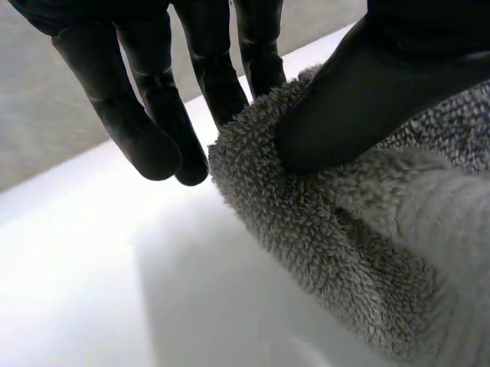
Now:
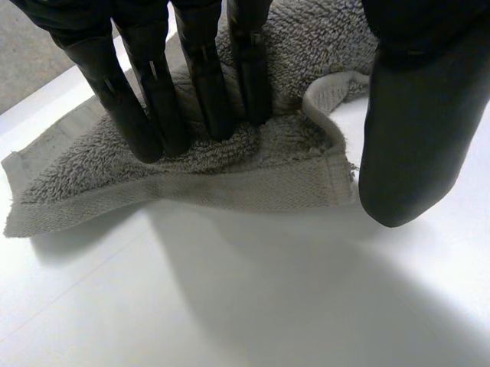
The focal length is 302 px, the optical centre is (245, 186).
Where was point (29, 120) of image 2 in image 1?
[57, 200]
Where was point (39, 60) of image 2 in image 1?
[81, 129]
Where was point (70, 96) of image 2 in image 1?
[107, 179]
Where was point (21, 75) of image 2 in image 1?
[59, 142]
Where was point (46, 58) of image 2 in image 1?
[88, 128]
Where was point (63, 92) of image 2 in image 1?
[99, 171]
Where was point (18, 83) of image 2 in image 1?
[54, 150]
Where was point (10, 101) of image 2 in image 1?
[41, 167]
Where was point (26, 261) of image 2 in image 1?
out of view
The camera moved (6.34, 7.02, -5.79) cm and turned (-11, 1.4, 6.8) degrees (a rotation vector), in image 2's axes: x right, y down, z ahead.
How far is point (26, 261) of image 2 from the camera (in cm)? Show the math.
Same point in image 1: out of view, so can't triangulate
Depth: about 19.4 cm
